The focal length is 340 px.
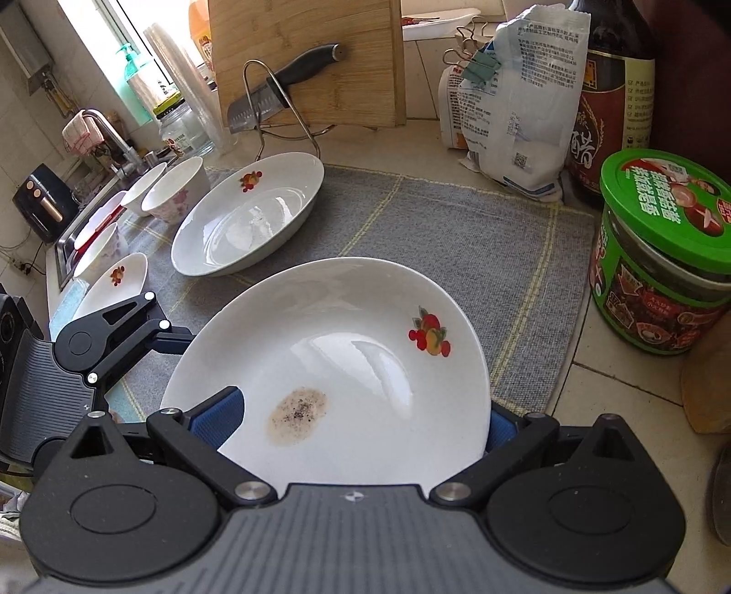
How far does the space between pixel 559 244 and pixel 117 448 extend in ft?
0.85

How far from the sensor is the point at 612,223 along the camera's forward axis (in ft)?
0.43

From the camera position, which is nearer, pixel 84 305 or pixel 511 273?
pixel 511 273

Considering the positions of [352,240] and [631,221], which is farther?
[352,240]

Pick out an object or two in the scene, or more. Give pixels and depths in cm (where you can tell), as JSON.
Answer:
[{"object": "sink", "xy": [64, 254], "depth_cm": 79.4}, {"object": "wire rack", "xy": [296, 117]}, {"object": "clipped white bag", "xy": [516, 105], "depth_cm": 18.8}, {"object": "deeper white dish", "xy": [247, 215], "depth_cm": 35.3}, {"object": "green-lidded jar", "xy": [663, 256]}, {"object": "cutting board", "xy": [350, 87], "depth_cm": 27.3}]

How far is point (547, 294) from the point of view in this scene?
187 mm

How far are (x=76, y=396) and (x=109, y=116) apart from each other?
121.8 centimetres

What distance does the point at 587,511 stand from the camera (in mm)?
42

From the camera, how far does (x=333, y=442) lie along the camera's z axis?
152mm

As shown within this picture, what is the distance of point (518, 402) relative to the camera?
159 mm

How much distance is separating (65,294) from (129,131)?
0.74 m

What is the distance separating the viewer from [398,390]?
0.15 metres

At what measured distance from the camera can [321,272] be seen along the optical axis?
184mm

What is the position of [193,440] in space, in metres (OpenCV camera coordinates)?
(-0.040, 0.032, 0.075)

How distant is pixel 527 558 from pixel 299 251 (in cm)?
28.0

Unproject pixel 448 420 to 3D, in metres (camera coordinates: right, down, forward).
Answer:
(0.037, 0.042, 0.125)

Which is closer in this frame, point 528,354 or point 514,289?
point 528,354

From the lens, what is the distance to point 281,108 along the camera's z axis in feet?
1.14
